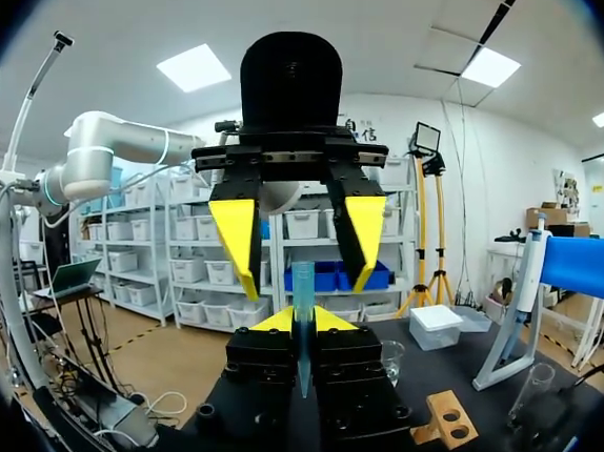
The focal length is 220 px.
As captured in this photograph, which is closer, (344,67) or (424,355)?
(424,355)

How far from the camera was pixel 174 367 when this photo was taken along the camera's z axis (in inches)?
49.67

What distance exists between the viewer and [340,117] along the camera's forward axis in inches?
89.63

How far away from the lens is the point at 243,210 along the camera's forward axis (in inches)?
4.03

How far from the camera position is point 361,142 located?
7.368 ft

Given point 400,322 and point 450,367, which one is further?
point 400,322

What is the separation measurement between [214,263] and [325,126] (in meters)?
1.996

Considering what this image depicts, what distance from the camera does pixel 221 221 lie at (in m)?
0.098

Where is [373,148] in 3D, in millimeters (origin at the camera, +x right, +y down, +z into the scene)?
(48, -53, 140)

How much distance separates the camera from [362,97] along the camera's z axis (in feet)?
7.352

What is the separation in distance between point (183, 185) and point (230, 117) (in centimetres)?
111.7

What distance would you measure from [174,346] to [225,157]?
217.6 cm

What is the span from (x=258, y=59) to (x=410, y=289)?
1951 millimetres

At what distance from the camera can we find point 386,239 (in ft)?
5.504

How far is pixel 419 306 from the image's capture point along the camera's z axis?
5.079 ft

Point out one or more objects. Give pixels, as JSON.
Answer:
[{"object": "slim clear bluish test tube", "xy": [302, 298]}]

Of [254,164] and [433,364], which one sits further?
[433,364]

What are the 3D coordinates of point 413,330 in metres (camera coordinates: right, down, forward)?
(0.286, 0.271, 0.476)
